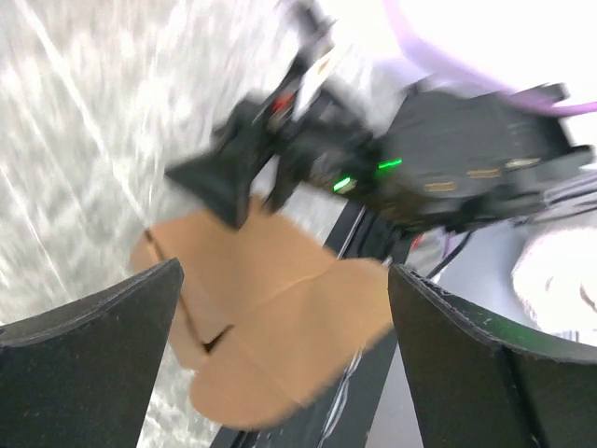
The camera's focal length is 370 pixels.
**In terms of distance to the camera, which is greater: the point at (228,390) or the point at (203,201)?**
point at (203,201)

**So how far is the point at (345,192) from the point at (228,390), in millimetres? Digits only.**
148

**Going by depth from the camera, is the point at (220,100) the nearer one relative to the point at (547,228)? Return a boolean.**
True

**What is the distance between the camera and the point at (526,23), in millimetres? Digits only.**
521

